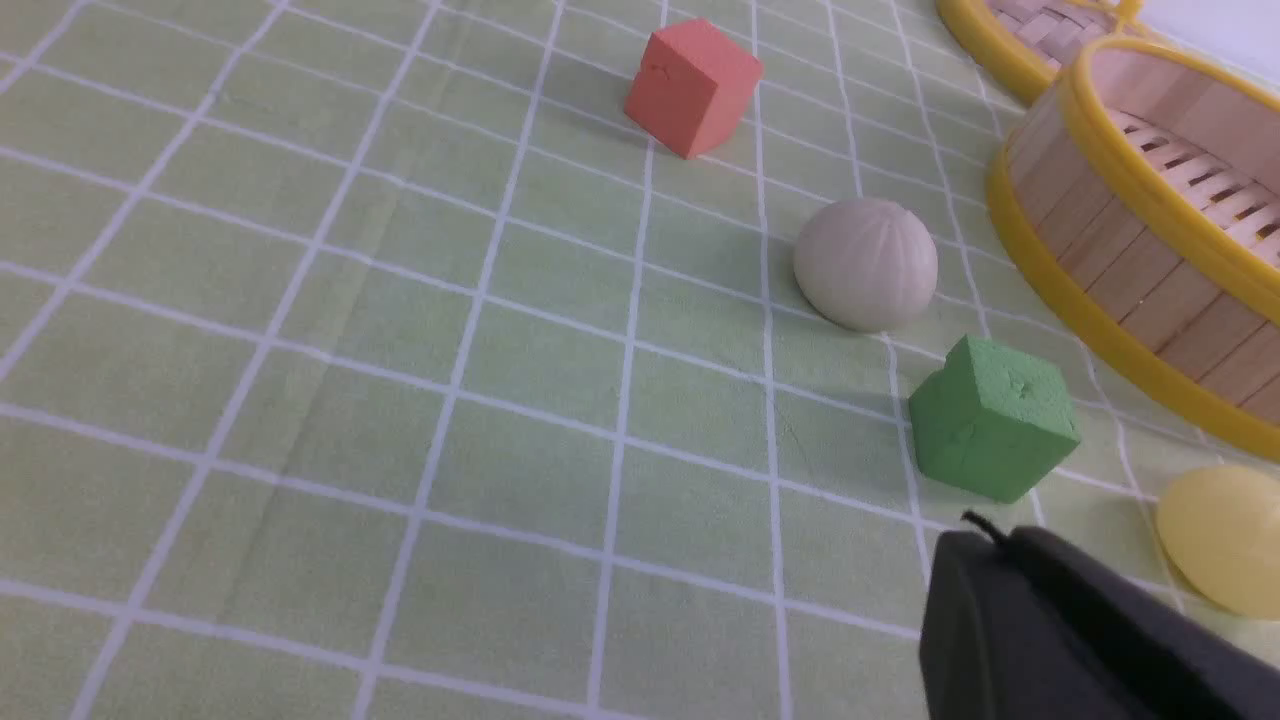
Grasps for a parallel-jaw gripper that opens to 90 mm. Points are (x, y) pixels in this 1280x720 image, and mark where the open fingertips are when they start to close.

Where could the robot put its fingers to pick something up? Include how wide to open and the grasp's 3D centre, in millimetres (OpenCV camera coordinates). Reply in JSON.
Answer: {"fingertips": [[761, 217], [951, 331]], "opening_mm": 81, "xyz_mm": [78, -36, 335]}

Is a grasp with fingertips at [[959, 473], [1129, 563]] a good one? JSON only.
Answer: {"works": false, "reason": "finger_hits_object"}

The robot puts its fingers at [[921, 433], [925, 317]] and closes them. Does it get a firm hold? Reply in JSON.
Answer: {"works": false, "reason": "finger_hits_object"}

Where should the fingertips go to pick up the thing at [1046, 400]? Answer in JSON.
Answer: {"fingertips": [[865, 385], [1077, 484]]}

